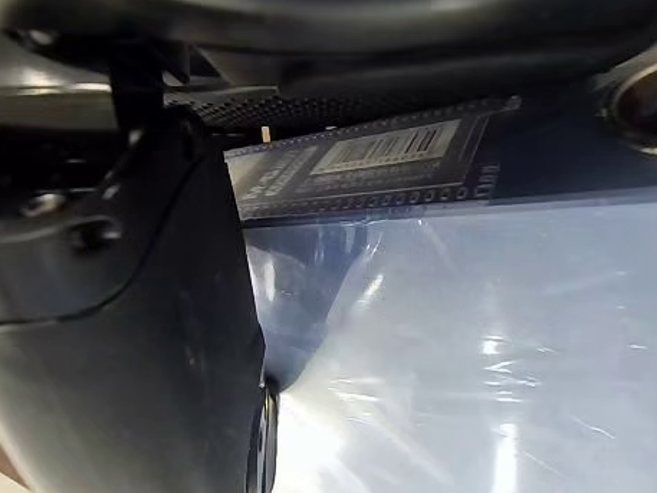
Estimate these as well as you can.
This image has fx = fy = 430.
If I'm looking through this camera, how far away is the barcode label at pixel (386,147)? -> Estimated at 3.8 in.
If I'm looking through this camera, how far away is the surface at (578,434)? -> Estimated at 3.3 in.
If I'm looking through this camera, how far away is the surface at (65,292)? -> Estimated at 1.8 in.
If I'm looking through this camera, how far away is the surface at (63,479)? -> Estimated at 2.4 in.
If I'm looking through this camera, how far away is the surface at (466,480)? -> Estimated at 4.0 in.
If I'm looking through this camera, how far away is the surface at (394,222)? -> Estimated at 2.9 in.
